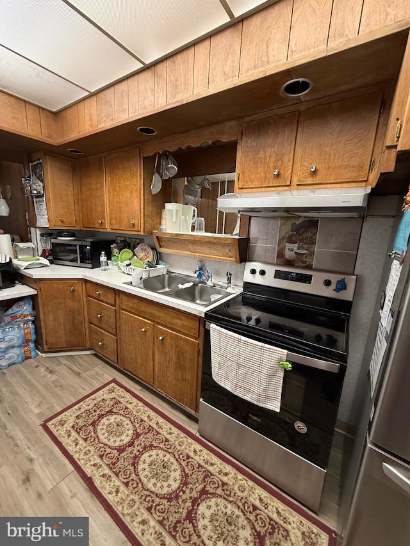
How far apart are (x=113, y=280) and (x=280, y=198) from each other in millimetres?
1547

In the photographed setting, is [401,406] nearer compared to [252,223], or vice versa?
[401,406]

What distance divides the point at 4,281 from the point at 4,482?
166 cm

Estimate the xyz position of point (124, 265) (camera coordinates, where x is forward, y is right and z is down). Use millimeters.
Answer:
(2250, -803, -77)

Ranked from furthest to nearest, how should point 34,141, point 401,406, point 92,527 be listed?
point 34,141
point 92,527
point 401,406

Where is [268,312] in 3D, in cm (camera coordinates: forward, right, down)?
(144, 40, 25)

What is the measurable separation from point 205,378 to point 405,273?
1170mm

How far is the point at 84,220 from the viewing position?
8.42ft

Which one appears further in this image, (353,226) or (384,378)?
(353,226)

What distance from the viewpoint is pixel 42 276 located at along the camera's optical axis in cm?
212

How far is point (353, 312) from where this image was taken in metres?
1.50

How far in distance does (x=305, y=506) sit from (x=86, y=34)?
9.13 feet

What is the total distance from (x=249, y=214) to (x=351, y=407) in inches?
60.2

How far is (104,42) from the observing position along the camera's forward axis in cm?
125

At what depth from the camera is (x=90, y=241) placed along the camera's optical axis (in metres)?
2.38

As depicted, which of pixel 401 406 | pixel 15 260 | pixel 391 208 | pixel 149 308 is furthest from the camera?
pixel 15 260

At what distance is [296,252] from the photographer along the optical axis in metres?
1.60

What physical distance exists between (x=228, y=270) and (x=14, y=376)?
2149 millimetres

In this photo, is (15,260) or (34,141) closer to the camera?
(34,141)

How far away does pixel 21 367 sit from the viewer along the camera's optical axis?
2150mm

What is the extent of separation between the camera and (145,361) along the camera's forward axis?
183 centimetres

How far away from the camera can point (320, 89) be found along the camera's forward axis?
1.10 metres

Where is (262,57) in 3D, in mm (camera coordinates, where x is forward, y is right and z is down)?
(1023, 263, -978)
